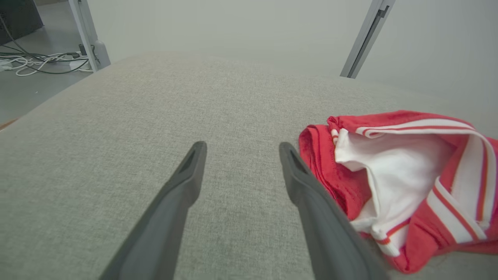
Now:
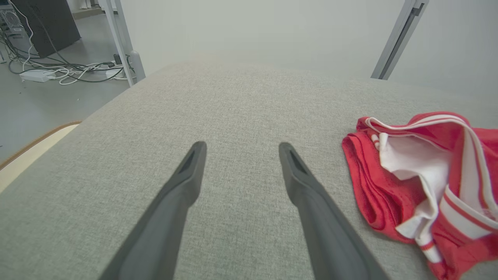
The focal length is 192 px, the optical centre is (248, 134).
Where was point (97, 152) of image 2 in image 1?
[33, 147]
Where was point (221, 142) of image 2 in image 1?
[173, 136]
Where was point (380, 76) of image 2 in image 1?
[349, 75]
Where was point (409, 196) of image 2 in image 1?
[356, 189]
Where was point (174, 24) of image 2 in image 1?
[142, 14]
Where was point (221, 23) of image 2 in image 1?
[192, 15]
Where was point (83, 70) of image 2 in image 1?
[44, 60]
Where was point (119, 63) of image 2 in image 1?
[84, 54]
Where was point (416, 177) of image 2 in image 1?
[364, 169]
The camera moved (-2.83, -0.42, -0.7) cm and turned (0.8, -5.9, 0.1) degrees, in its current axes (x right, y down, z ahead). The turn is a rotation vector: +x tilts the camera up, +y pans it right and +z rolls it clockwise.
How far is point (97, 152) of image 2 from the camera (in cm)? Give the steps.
Match in image 1: (33, 147)
Lens distortion: too large to triangulate
Depth: about 21.2 cm
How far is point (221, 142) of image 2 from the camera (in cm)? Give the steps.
Match in image 1: (173, 136)
Lens distortion: small
Without the rotation = (173, 136) rotated by (-0.8, 5.9, -0.1) degrees = (195, 139)
Parallax in x = 195 - 221 = -26 px
Pixels from centre = 195 - 248 = -53 px
Depth = (focal length * move right - pixels from centre * move ahead) / parallax = (192 * (-2.83) - (-53) * (-0.7)) / (-26) = (-543.36 - 37.1) / (-26) = -580.46 / (-26) = 22.3 cm
